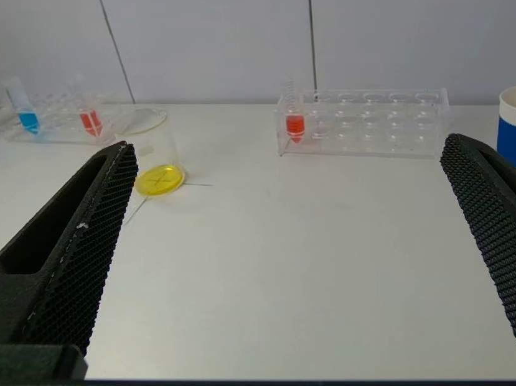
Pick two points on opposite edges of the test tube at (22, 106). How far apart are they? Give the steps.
True span ~ 11.0 cm
Opposite edges: (10, 78), (35, 134)
Apparent span = sqrt((35 - 10)**2 + (134 - 78)**2) = 61 px
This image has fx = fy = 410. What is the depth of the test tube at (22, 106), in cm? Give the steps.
Depth = focal length * true span / apparent span = 410 * 11.0 / 61 = 73.9 cm
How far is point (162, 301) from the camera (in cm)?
41.9
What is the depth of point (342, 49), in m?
0.691
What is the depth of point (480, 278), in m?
0.388
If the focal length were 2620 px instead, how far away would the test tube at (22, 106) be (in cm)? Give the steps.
Depth = focal length * true span / apparent span = 2620 * 11.0 / 61 = 472.5 cm
